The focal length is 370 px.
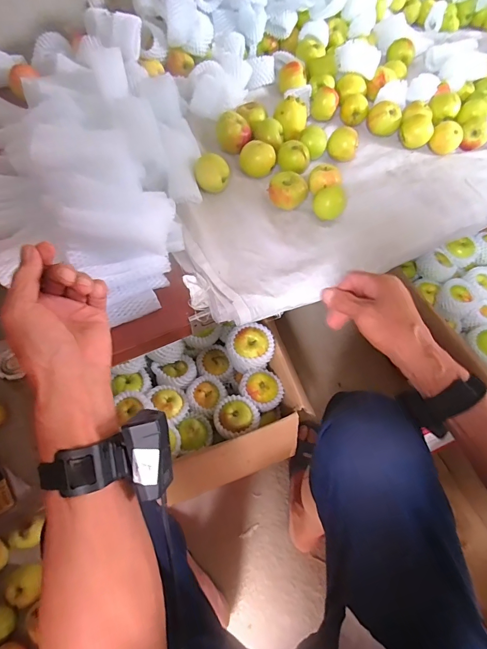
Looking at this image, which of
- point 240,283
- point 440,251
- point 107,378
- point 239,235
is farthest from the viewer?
point 440,251

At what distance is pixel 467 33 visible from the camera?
1.06m

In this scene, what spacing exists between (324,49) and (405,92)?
0.22 metres

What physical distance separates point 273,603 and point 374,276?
25.93 inches

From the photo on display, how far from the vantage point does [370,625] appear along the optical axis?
15.39 inches

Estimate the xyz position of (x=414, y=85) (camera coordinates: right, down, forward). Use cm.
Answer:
(38.6, -53.8, 83.5)

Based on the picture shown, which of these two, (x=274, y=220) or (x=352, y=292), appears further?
(x=274, y=220)

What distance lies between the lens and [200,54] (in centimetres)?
82.2

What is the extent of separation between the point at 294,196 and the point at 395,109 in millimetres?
343

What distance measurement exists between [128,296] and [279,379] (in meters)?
0.34

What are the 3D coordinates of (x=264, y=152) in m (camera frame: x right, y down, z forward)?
(0.039, -0.307, 0.666)

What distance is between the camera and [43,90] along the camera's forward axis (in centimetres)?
60.2

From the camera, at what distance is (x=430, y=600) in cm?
34.8

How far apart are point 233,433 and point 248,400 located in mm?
65

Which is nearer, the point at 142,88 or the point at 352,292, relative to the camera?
the point at 352,292

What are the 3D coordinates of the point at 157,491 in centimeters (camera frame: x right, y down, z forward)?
(-7.2, 13.9, 31.1)

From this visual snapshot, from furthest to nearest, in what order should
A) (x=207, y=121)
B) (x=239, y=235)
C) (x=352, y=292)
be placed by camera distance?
(x=207, y=121)
(x=239, y=235)
(x=352, y=292)

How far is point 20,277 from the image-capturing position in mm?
313

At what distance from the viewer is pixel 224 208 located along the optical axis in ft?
2.13

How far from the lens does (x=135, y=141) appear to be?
1.948 feet

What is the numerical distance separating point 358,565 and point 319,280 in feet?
1.22

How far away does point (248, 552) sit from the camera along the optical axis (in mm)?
755

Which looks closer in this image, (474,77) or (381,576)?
(381,576)
